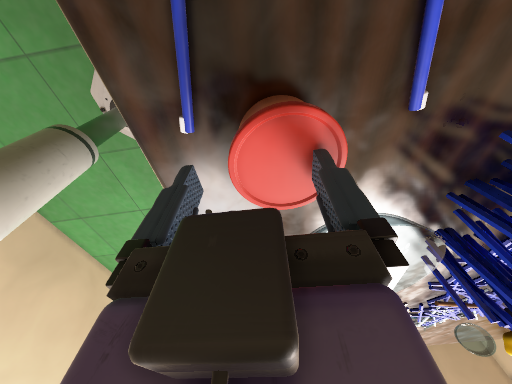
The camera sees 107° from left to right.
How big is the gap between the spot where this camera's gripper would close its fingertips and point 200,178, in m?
0.095

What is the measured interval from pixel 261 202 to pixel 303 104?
8.9 cm

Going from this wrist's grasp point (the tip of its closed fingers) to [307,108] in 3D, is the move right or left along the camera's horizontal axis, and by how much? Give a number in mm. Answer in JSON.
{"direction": "right", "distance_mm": 36}

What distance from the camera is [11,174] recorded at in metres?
0.326

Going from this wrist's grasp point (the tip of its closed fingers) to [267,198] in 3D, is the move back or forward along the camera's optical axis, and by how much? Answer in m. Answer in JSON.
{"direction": "forward", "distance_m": 0.019}

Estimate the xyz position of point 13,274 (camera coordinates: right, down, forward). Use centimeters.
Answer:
(-137.4, 46.7, 107.1)

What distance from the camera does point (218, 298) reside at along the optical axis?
38 millimetres

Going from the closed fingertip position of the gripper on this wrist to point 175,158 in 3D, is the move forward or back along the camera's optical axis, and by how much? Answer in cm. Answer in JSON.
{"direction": "forward", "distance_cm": 5.1}

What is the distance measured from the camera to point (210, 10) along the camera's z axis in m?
0.136

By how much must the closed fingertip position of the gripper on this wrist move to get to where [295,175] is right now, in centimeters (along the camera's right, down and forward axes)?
(3.5, 0.3, 0.4)

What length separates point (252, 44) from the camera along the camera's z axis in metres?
0.149

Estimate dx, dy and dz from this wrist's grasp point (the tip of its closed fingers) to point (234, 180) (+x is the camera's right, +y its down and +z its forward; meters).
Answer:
(-0.016, 0.007, 0.002)

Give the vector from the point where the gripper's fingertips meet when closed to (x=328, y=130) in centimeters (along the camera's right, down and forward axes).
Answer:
(5.4, -2.8, -2.0)

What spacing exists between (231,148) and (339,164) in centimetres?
8.8

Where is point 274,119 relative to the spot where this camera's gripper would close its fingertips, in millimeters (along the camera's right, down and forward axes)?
(14, -33, -27)

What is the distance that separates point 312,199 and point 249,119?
93 millimetres

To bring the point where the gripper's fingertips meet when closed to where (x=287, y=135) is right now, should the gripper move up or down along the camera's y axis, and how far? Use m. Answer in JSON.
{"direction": "up", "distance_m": 0.025}

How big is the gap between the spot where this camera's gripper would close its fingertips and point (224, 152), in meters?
0.065

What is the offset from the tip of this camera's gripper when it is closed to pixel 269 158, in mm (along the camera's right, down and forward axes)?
(12, -10, -8)

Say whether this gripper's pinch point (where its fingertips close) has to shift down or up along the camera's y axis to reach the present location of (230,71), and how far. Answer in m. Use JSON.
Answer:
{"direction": "up", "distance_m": 0.085}
